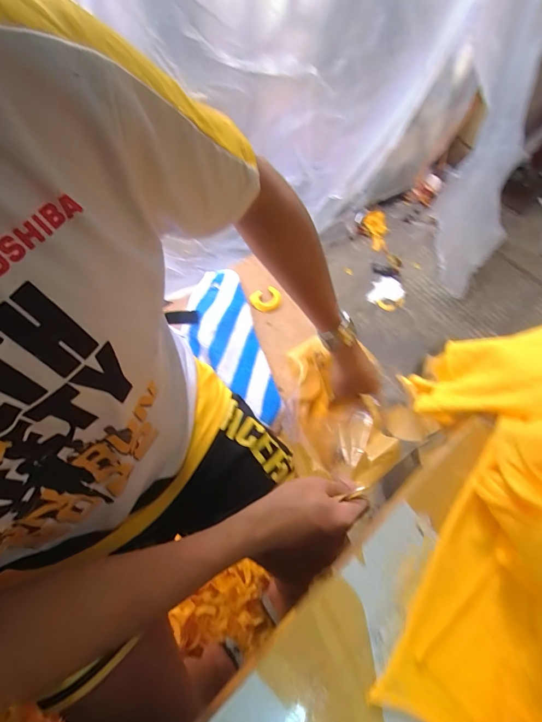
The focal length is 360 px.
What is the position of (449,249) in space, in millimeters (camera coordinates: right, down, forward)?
(568, -354, 1133)

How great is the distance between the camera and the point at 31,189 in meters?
0.159

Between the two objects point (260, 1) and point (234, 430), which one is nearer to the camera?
point (234, 430)

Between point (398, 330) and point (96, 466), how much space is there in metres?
1.043

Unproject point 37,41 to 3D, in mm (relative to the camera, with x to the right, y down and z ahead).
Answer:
(-93, -128, 142)

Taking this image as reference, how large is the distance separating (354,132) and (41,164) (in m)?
0.811

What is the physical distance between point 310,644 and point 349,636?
0.028 meters

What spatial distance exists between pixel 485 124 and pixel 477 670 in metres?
1.012

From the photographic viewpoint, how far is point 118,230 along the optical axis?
19.7 centimetres

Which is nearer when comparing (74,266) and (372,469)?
(74,266)

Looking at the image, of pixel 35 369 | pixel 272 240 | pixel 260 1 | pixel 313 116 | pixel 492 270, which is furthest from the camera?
pixel 492 270

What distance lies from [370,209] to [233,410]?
3.828 feet

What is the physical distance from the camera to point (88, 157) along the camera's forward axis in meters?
0.171

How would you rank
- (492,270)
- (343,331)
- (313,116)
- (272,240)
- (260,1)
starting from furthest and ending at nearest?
1. (492,270)
2. (313,116)
3. (260,1)
4. (343,331)
5. (272,240)

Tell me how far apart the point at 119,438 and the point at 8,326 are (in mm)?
121

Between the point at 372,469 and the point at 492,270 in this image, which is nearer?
the point at 372,469

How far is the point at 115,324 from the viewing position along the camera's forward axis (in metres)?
0.208

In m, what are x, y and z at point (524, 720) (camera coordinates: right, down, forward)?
(0.153, 0.218, 0.216)

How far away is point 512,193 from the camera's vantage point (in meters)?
1.429

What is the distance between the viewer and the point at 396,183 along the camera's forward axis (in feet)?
4.465

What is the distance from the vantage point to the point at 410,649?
248mm

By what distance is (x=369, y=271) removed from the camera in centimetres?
128.1

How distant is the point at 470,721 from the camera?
0.228 m
